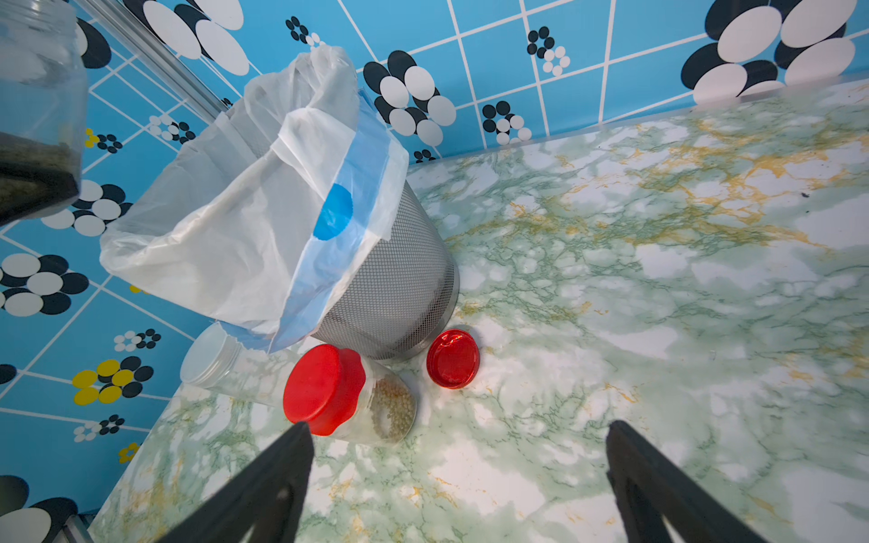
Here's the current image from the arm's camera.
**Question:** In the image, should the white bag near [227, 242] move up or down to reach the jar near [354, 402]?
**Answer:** Down

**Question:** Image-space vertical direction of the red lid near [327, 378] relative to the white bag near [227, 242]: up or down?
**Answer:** Down

